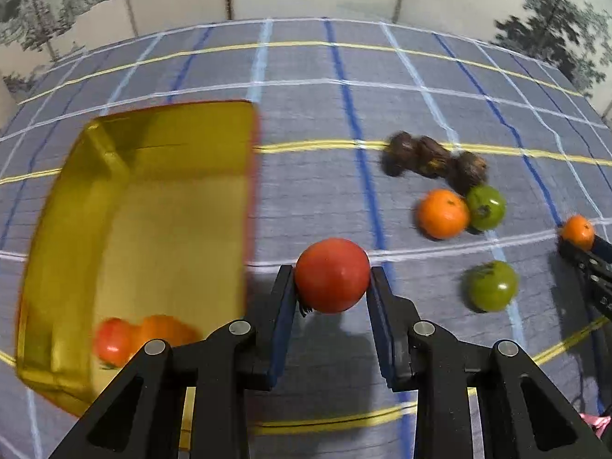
1. If the robot visits the red tomato seen at (332,269) first and then the orange fruit seen at (443,215), which way does it travel between them, right or left?
Options: right | left
right
2. Reading the image from its left edge, does the red tomato seen at (332,269) come later than the orange fruit seen at (443,215)?
Options: no | yes
no
3. If only the left half of the picture were kept, would the green tomato seen at (487,204) be cropped out?
Options: no | yes
yes
4. Which half of the frame is the worse place to drop a tool that must not touch the green tomato seen at (487,204), right or left?
Options: left | right
right
5. Suppose a cable pulls the red tomato seen at (332,269) and the orange fruit seen at (443,215) toward the lens at the same speed. Does the orange fruit seen at (443,215) arrive first?
Options: yes | no
no
